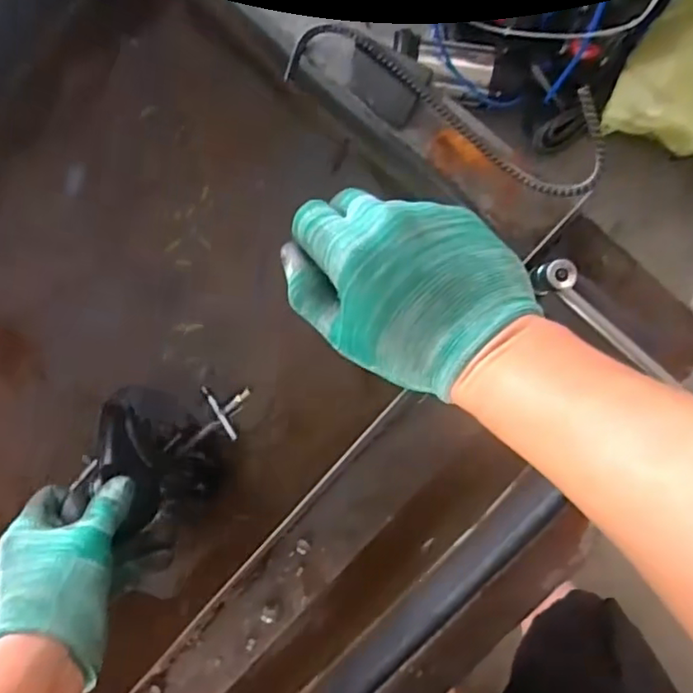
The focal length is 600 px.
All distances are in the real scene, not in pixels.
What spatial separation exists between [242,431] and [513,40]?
85.2 centimetres

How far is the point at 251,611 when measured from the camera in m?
0.41

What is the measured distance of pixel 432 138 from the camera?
378 mm

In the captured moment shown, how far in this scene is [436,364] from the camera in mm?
299

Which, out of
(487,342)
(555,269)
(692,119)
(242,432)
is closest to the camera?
(487,342)

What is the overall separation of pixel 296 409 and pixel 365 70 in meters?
0.26

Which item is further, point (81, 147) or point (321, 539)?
point (81, 147)

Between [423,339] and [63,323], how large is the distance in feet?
1.32

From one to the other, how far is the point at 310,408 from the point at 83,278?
0.26 meters

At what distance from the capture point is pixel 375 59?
1.219ft

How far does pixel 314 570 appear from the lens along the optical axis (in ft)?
1.31

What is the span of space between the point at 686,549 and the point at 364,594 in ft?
1.39

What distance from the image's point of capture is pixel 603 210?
1.11 metres

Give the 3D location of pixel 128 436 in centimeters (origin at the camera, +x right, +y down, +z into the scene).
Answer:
(-18.1, 7.4, 49.9)

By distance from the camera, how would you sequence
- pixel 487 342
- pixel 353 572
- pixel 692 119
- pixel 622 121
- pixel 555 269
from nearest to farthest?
pixel 487 342
pixel 555 269
pixel 353 572
pixel 692 119
pixel 622 121

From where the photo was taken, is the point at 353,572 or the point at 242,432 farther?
the point at 353,572

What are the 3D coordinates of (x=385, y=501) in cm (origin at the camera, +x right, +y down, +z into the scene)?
(2.5, 10.0, 38.9)

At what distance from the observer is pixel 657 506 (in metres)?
0.21

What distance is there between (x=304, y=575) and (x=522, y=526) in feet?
0.49

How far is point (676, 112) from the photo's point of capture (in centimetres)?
91.8

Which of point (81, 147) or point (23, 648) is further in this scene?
point (81, 147)

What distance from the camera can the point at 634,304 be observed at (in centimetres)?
36.8

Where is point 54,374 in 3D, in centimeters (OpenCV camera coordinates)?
(-27.3, 2.7, 56.2)
